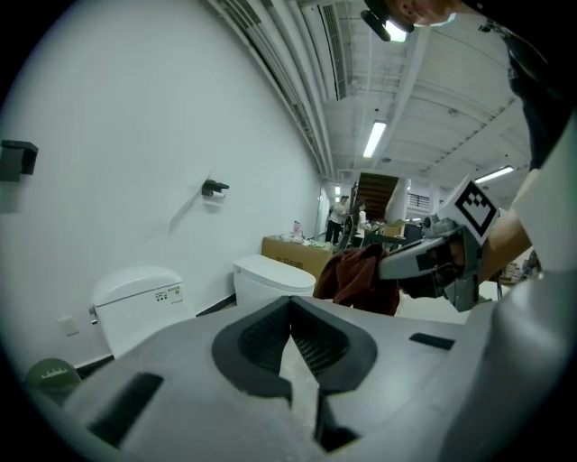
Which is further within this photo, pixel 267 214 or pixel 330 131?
pixel 330 131

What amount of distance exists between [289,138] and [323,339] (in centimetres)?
236.7

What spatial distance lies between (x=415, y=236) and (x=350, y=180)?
8.824 ft

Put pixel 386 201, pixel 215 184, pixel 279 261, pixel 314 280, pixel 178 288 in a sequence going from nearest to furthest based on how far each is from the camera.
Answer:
pixel 178 288 < pixel 215 184 < pixel 314 280 < pixel 279 261 < pixel 386 201

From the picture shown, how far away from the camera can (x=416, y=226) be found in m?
3.123

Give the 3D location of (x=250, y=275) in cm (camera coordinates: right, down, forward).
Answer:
(-30.9, 35.2, 101.2)

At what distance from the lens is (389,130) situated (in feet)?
5.725

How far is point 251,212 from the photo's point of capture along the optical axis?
139.7cm

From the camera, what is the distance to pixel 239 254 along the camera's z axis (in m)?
1.313

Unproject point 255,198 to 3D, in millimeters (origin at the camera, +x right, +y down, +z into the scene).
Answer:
(-366, -341, 1412)

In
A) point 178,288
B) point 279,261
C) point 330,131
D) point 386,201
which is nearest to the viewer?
point 178,288

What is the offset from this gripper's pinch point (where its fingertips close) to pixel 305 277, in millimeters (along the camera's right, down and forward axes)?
(120, 335, 978)

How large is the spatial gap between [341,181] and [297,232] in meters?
3.402

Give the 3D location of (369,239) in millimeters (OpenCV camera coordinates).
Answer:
(2157, 241, 3378)

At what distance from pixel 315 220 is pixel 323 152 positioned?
2.191 m

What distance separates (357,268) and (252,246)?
1.444 m

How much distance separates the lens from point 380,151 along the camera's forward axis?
245.4 cm

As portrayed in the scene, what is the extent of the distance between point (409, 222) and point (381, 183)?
5.154 feet

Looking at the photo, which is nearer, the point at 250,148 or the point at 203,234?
the point at 203,234

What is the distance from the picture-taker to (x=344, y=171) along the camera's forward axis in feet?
12.719

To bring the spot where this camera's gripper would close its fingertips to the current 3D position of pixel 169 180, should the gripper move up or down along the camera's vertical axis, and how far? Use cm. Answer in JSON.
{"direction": "up", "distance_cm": 34.3}

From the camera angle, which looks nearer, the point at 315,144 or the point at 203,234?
the point at 203,234

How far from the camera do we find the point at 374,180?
12.833ft

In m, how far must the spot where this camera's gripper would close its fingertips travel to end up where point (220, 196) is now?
0.968

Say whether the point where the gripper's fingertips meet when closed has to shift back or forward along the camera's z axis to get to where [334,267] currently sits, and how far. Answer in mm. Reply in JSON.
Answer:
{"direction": "forward", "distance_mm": 76}

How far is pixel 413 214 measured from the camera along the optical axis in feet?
10.675

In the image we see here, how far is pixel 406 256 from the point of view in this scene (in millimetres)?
134
